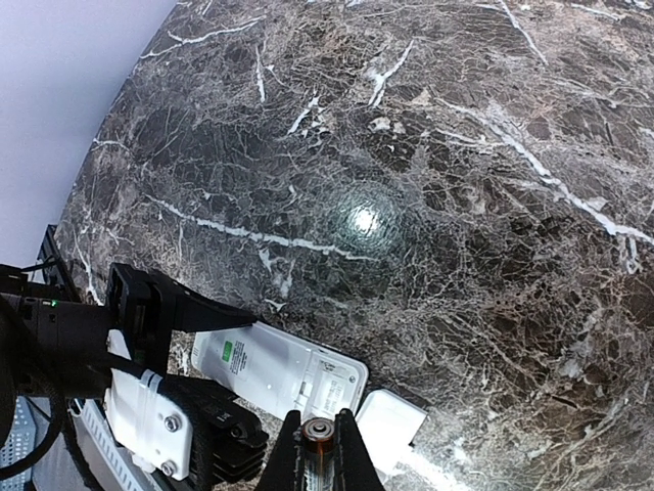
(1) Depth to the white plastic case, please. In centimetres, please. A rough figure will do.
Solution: approximately 22 cm
